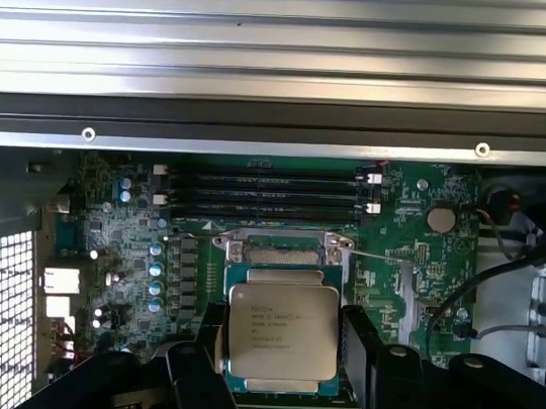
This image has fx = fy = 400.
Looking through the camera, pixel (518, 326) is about 0.32 meters away.
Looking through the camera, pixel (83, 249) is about 0.29 meters away.
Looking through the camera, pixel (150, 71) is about 0.30 meters away.
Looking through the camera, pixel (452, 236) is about 0.30 meters away.
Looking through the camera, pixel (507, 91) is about 0.32 meters away.
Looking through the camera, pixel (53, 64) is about 0.29 meters away.
